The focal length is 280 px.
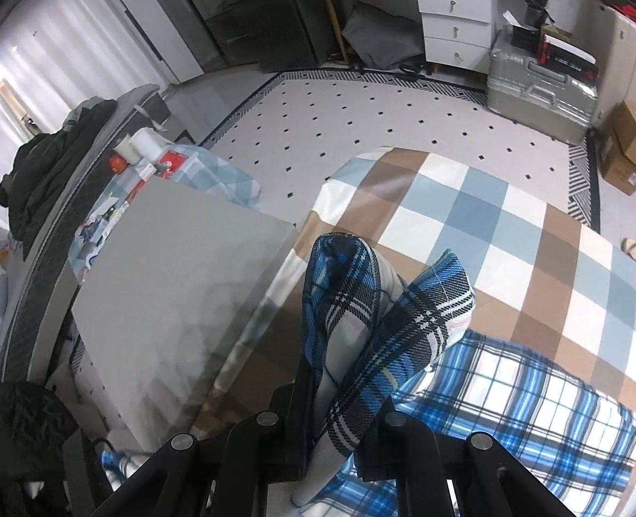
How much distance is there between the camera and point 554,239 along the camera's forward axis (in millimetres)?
270

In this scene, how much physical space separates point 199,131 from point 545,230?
1.798 m

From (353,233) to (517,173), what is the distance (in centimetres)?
84.0

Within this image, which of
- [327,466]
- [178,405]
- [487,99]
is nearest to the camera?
[327,466]

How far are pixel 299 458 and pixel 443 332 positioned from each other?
54mm

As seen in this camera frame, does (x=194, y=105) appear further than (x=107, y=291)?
Yes

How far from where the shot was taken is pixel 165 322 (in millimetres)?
345

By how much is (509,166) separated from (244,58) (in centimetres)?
191.9

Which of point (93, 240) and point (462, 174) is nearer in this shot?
point (462, 174)

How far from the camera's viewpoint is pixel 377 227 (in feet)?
1.109

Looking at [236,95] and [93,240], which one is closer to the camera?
[93,240]

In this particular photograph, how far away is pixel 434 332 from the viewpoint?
0.071m

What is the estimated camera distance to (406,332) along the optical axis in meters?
0.073

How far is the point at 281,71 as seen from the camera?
160.5cm

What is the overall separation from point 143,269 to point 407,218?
1.351 feet

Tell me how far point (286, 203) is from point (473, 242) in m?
0.739

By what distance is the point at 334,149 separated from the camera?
1.038 meters

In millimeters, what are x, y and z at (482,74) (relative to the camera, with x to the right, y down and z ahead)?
(791, -949, 994)

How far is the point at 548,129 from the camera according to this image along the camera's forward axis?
77.0 centimetres

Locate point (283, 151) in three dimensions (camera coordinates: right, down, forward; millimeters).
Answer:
(-148, -454, 1120)

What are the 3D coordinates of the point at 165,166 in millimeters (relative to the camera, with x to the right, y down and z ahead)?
(-472, -296, 744)

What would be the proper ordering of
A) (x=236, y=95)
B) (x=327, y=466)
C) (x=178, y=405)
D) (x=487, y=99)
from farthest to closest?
(x=236, y=95)
(x=487, y=99)
(x=178, y=405)
(x=327, y=466)

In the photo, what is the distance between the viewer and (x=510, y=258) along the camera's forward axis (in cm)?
27.8
